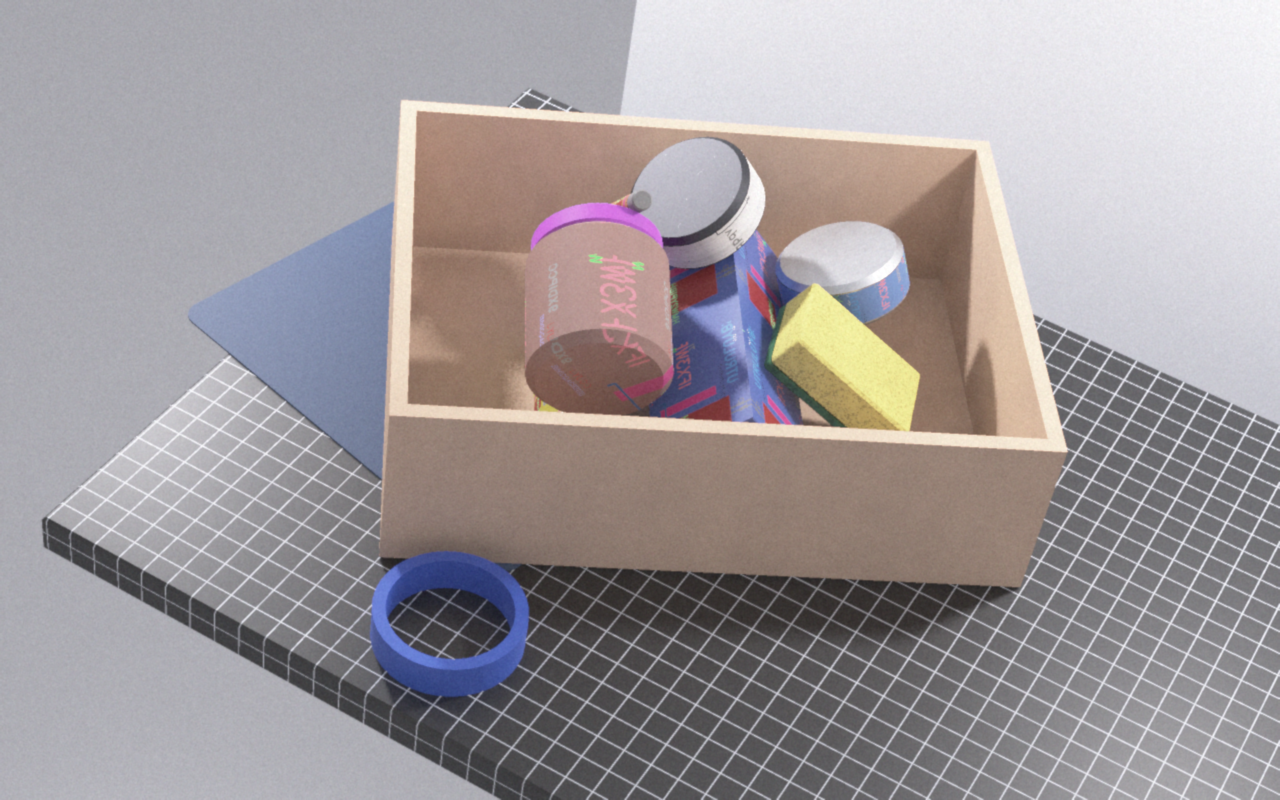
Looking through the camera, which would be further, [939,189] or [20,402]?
[20,402]

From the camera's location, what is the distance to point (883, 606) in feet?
4.797

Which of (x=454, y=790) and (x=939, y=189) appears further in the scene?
(x=454, y=790)

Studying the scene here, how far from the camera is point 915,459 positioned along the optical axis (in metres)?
1.403

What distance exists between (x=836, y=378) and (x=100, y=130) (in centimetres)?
169.1

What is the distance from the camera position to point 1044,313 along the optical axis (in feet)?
6.328

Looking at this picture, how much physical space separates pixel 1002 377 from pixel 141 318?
1427 millimetres

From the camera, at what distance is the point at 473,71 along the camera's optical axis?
3.117 metres

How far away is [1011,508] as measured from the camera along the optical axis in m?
1.436

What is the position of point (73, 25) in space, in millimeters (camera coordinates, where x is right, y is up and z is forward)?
(-736, 486, 3081)

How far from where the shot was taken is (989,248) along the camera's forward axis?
1565 mm

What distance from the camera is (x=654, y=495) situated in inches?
55.63

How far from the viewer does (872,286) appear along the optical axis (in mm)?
1525

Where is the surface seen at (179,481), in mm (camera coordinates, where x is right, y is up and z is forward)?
(-284, -50, 1465)

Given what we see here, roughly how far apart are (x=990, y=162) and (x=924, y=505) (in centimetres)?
29.1

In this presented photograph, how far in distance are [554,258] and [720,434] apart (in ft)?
0.511

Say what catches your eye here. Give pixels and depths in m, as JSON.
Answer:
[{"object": "sponge", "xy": [840, 365], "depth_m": 1.475}, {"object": "can", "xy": [847, 268], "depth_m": 1.538}]

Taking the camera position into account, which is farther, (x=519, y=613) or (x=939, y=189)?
(x=939, y=189)
